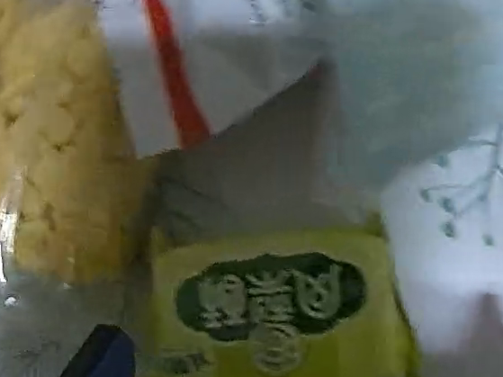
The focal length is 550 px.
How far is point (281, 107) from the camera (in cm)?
16.2
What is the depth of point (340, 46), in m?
0.095
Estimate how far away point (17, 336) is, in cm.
14.7
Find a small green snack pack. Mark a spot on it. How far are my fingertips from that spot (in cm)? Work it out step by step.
Where the fingertips would meet: at (329, 332), depth ~ 12.9 cm
Small green snack pack: at (295, 314), depth ~ 12.9 cm
Ahead = object depth - fingertip depth = 12.9 - 12.9 = 0.0 cm
Right of the fingertips ~ -0.8 cm
Down from the fingertips ~ -0.5 cm
Total distance = sqrt(ahead**2 + right**2 + down**2) = sqrt(0.0**2 + (-0.8)**2 + (-0.5)**2) = 0.9 cm
